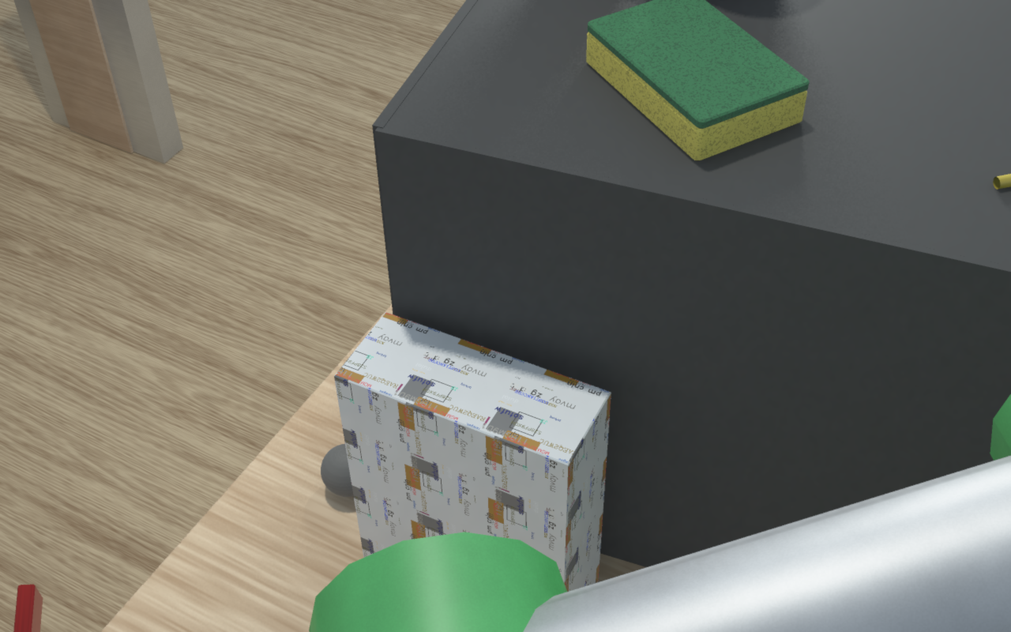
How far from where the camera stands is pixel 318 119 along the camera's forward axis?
270.0 centimetres

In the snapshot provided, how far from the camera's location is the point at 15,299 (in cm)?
231.5

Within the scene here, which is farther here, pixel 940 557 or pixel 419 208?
pixel 419 208

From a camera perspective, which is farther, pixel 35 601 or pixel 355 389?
pixel 355 389

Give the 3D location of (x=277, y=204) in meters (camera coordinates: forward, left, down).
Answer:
(2.500, 0.455, -0.223)

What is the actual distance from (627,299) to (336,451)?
0.304 metres

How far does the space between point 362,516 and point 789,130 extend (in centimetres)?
38.6

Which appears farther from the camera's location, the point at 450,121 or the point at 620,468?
the point at 620,468

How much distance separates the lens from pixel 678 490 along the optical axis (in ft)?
2.708

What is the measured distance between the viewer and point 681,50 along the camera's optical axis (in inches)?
27.88

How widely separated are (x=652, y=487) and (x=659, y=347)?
13.3 centimetres

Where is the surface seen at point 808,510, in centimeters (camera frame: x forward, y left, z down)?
(79.2, -19.2, 12.3)

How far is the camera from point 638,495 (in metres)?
0.845

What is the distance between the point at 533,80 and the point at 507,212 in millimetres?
86

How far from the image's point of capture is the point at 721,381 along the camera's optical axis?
29.19 inches

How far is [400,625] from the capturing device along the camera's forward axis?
433mm

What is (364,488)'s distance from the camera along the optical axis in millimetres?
832

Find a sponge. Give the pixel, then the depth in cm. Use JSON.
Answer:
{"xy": [696, 74], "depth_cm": 69.1}
